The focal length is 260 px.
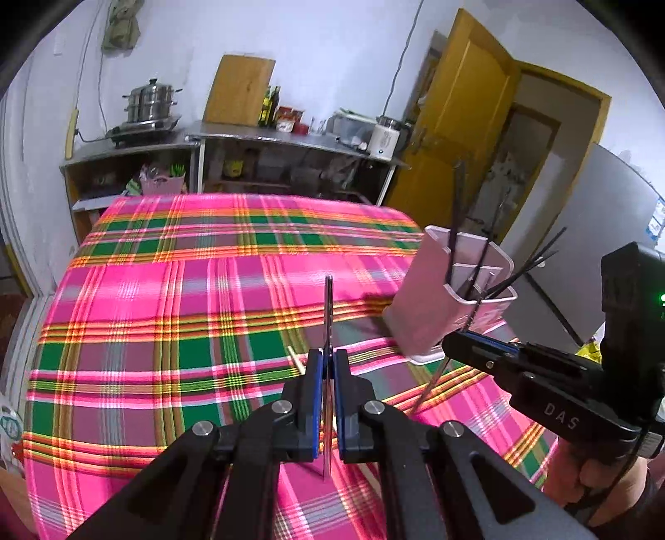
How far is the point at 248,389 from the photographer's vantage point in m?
0.222

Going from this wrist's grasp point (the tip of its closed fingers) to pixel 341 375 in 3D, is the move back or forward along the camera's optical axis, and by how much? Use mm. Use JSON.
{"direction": "back", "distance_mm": 34}

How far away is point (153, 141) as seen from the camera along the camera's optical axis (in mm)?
763

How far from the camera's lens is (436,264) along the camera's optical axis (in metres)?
0.258

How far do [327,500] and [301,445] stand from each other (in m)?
0.162

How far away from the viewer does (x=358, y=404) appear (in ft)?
0.264

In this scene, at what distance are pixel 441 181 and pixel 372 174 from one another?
0.509m

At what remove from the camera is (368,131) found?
127.1cm

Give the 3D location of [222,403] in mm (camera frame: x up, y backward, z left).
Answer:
(-104, -204, 98)

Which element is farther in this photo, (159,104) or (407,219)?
(159,104)

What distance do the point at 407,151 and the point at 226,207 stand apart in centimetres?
129.0

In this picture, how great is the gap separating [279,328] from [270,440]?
0.226 m

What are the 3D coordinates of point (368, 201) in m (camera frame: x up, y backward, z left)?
(0.573, -1.569, -0.251)

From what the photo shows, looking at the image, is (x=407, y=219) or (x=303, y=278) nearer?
(x=303, y=278)

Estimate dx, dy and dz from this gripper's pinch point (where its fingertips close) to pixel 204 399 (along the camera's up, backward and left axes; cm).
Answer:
(-6.6, -7.0, 11.6)

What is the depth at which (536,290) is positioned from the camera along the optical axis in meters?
0.908

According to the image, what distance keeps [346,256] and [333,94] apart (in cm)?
143.1

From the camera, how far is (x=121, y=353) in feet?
0.642

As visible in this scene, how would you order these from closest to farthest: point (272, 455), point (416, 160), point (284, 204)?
point (272, 455)
point (284, 204)
point (416, 160)

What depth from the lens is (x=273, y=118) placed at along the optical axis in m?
1.212

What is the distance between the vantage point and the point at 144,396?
0.177 m

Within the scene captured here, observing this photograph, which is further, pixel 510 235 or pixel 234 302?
pixel 510 235

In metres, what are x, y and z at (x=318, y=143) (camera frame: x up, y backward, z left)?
(0.750, -1.151, 0.054)

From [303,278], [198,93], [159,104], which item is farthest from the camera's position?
[198,93]

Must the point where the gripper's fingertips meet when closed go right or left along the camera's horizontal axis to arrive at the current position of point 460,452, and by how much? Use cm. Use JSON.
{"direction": "right", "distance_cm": 3.7}

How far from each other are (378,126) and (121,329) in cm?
138.6

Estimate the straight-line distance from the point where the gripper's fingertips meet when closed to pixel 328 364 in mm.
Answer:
15
